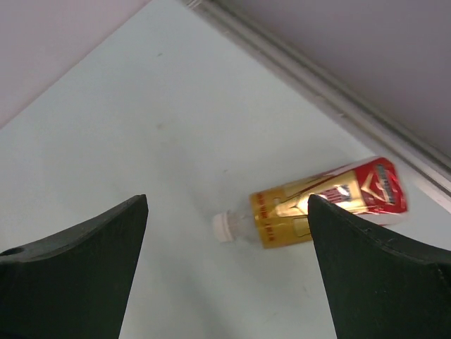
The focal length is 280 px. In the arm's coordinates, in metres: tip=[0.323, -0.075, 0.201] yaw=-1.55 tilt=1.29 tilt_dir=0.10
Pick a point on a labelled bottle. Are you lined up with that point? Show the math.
Labelled bottle: pixel (365, 187)
Going straight down, the gripper lands at: (266, 238)
Gap right in the image ≈ 0.094 m
Gap up in the image ≈ 0.039 m
Image right, in the arm's axes = (cos(yaw), sin(yaw)) = (cos(-1.55), sin(-1.55)) = (0.021, -1.000)
Image up, in the arm's axes = (-sin(yaw), cos(yaw)) = (1.000, 0.021)
Move = gap right * image right + gap up * image up = 0.094 * (0.021, -1.000) + 0.039 * (1.000, 0.021) = (0.041, -0.093) m
Goal = tip + move = (0.323, -0.075) + (0.041, -0.093) = (0.364, -0.168) m
Length of the move = sqrt(0.041^2 + (-0.093)^2) = 0.102 m
Lined up (within 0.02 m)? 0.102 >= 0.02, so no
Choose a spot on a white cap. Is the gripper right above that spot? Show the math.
White cap: pixel (221, 227)
Going straight down, the gripper lands at: (266, 238)
Gap right in the image ≈ -0.048 m
Gap up in the image ≈ 0.015 m
Image right, in the arm's axes = (cos(yaw), sin(yaw)) = (cos(-1.55), sin(-1.55)) = (0.021, -1.000)
Image up, in the arm's axes = (-sin(yaw), cos(yaw)) = (1.000, 0.021)
Move = gap right * image right + gap up * image up = -0.048 * (0.021, -1.000) + 0.015 * (1.000, 0.021) = (0.014, 0.048) m
Goal = tip + move = (0.323, -0.075) + (0.014, 0.048) = (0.337, -0.027) m
Length of the move = sqrt(0.014^2 + 0.048^2) = 0.050 m
Lined up (within 0.02 m)? 0.050 >= 0.02, so no
